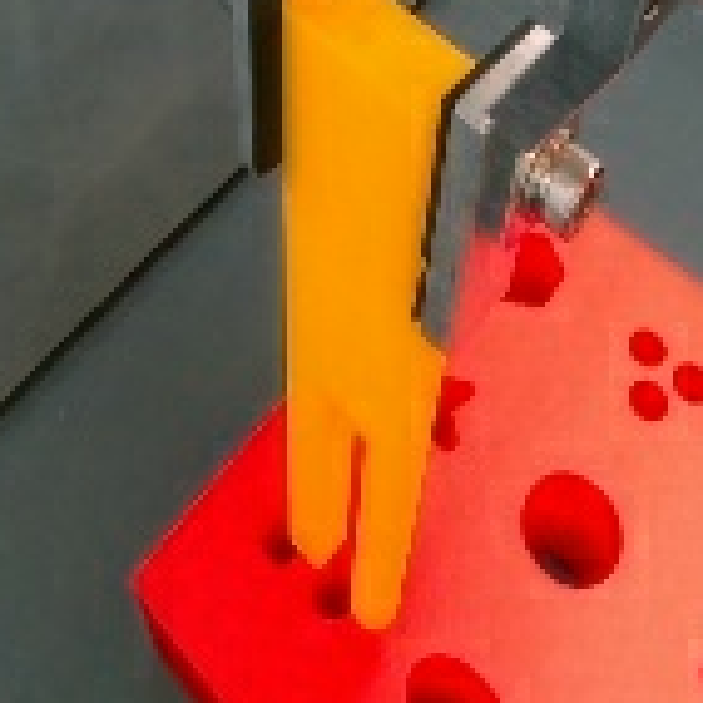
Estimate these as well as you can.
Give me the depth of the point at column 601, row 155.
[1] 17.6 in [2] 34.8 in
1
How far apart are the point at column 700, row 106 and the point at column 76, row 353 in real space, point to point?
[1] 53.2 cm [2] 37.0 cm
2
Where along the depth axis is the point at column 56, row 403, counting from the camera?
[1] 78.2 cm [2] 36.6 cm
2
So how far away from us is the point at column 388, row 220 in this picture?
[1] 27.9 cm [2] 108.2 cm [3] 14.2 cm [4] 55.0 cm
3
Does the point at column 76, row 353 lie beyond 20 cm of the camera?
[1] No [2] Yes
2
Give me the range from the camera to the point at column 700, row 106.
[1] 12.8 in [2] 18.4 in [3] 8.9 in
2
